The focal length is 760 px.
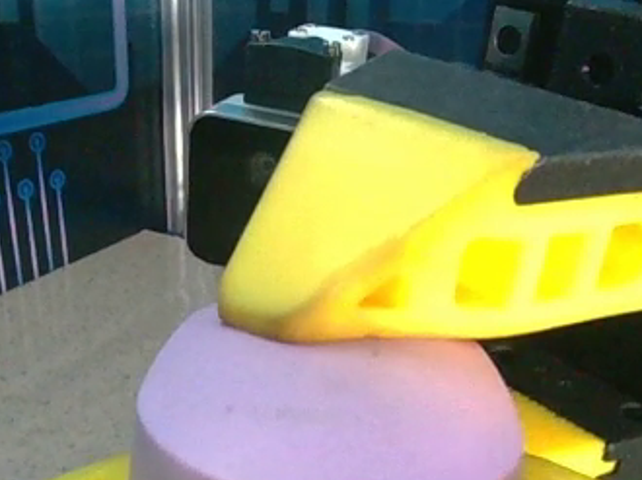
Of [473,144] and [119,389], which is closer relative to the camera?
[473,144]

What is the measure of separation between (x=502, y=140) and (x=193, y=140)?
108 mm

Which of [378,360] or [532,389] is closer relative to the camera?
[378,360]

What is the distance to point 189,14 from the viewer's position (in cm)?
76.6

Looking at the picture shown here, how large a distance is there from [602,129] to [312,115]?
3.9cm

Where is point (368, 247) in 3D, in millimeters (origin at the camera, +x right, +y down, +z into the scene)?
(5, 1, 87)

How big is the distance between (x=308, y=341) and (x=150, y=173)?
747mm

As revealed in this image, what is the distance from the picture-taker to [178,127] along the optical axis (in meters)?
0.80

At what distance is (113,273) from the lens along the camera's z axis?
2.335 feet

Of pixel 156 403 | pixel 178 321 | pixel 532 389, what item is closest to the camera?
pixel 156 403

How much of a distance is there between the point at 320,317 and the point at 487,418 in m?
0.02

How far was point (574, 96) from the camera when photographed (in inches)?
5.47

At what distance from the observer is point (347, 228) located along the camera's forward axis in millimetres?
90

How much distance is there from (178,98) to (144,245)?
159 millimetres

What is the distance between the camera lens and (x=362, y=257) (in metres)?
0.09

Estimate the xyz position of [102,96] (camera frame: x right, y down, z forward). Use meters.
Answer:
(-0.210, -0.138, 0.722)

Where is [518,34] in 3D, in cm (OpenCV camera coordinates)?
(4.0, -4.2, 15.2)

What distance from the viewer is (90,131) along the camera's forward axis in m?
0.72

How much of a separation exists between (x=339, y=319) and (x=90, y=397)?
46.6 cm

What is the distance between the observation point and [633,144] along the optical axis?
0.314ft

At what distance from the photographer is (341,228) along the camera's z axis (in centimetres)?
9.0

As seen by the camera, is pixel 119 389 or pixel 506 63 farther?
pixel 119 389

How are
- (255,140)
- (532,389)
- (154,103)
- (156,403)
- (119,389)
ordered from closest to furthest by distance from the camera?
(156,403)
(532,389)
(255,140)
(119,389)
(154,103)
